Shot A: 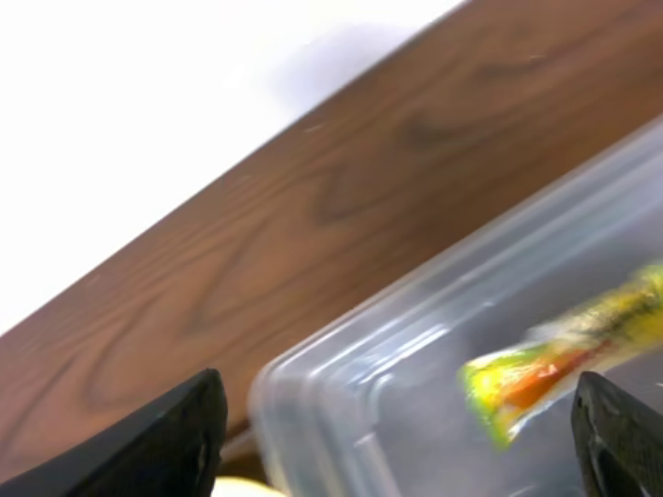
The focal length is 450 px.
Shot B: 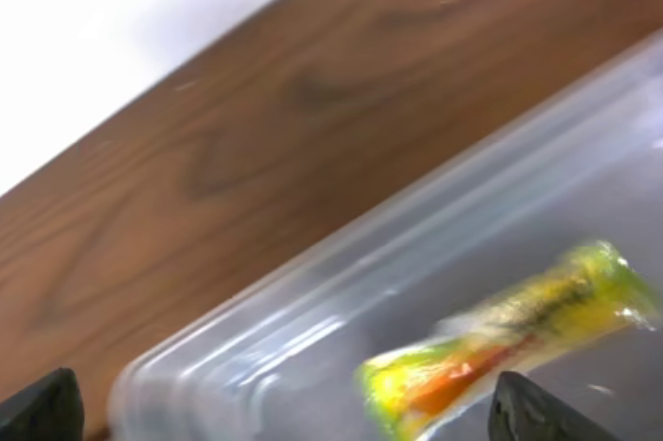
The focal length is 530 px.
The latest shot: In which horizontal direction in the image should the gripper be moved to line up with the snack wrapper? Right
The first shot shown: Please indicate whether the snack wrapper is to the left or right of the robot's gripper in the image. Right
